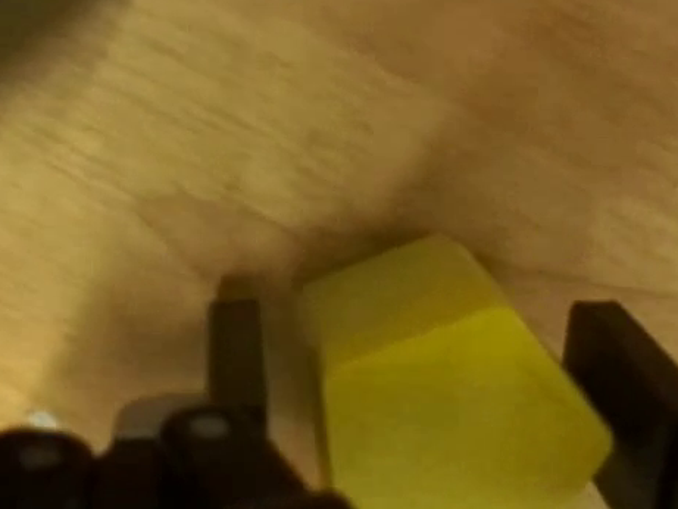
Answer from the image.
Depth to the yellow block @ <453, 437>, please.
5.7 in
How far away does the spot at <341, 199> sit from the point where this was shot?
6.8 in
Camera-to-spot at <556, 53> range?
6.8 in
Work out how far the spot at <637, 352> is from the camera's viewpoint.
5.9 in
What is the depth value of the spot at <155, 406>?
6.8 in
